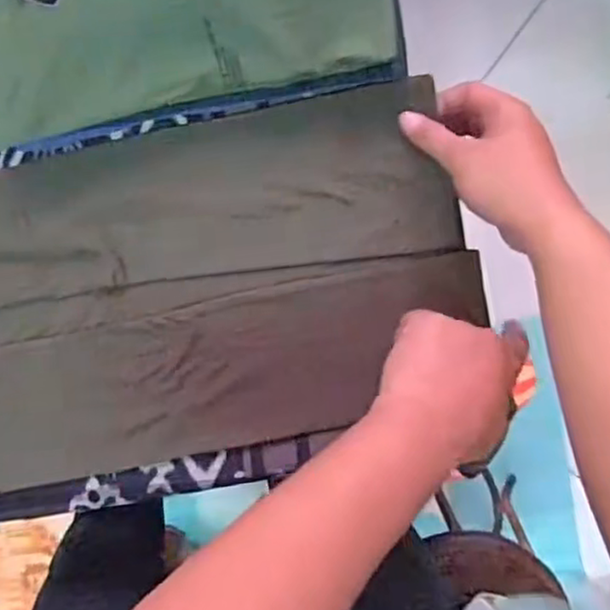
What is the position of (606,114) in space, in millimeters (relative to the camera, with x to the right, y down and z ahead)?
(597, -383, 1373)

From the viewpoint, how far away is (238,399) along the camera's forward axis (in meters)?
0.599

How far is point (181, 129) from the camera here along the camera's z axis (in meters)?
0.559

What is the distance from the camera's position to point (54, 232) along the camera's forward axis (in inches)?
22.65

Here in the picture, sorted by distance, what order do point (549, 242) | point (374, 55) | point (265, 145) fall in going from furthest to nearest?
point (265, 145)
point (374, 55)
point (549, 242)

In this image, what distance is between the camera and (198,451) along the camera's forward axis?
0.608 metres

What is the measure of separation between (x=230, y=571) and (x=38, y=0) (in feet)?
1.375

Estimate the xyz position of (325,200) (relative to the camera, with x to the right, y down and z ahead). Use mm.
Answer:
(16, -88, 565)

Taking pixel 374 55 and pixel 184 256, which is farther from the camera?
pixel 184 256

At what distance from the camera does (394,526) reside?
0.427 m

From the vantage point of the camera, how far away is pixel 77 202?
22.48 inches

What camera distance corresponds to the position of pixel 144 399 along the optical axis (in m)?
0.602

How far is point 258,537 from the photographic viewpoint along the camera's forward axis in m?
0.373

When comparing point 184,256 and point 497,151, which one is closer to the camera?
point 497,151

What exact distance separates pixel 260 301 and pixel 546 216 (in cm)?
24.1

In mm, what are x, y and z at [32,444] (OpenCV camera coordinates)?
(-247, 125, 613)

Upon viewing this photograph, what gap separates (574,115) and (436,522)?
2.924 feet

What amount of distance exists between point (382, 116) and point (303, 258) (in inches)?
5.30

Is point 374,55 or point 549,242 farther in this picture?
point 374,55

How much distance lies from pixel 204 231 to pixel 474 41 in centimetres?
112.0

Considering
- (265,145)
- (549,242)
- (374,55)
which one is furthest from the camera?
(265,145)

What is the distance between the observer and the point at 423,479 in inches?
17.61

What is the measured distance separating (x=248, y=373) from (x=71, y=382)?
0.159 m
